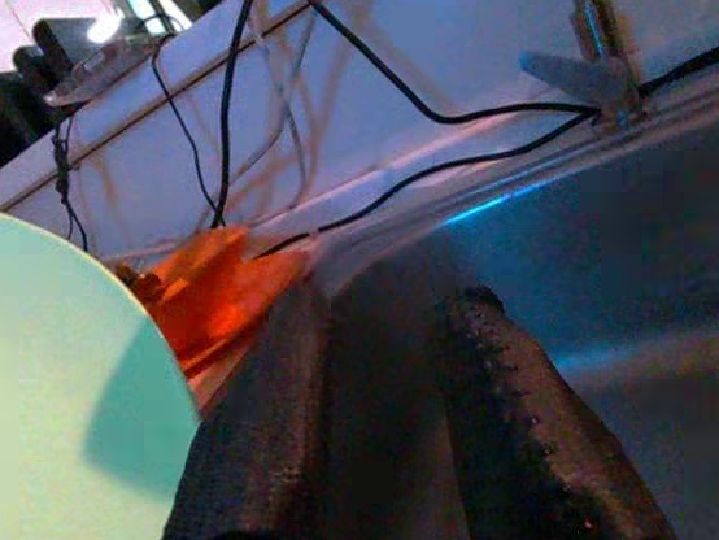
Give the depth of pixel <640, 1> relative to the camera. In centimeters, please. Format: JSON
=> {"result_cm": 39.3}
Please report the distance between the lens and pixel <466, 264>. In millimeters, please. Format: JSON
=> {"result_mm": 415}
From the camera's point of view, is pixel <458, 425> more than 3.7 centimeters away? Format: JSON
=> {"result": true}
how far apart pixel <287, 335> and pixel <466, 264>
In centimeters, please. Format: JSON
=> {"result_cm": 35.1}
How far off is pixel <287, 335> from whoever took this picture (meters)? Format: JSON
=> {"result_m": 0.078}
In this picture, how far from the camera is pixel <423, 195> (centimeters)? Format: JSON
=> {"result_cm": 47.7}
